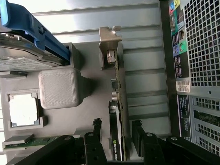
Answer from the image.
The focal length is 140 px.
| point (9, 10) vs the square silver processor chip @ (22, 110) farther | The square silver processor chip @ (22, 110) |
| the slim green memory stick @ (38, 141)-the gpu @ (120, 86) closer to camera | The gpu |
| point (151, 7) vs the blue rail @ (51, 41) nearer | The blue rail @ (51, 41) |
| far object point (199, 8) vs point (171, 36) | Point (171, 36) |
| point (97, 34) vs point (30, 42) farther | Point (97, 34) |
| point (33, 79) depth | 23.1 cm |
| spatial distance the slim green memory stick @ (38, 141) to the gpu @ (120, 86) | 16.5 cm |
